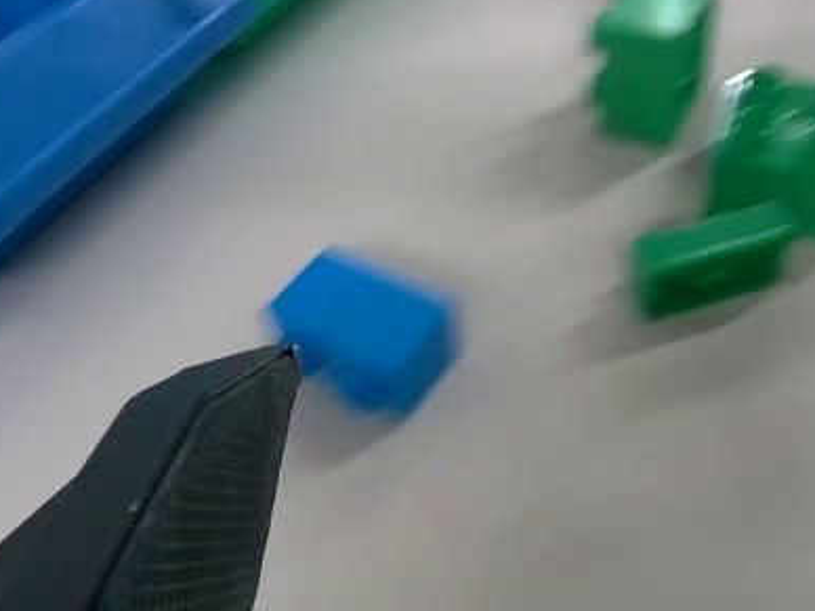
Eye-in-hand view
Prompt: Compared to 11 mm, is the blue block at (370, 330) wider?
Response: Yes

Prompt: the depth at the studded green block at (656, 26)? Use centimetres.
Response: Somewhere near 18.9 cm.

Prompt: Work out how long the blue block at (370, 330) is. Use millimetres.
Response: Probably 35 mm.

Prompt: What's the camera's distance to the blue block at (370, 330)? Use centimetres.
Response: It's 15.5 cm away.

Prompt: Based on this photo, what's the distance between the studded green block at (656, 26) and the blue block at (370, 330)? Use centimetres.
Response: Roughly 9.7 cm.

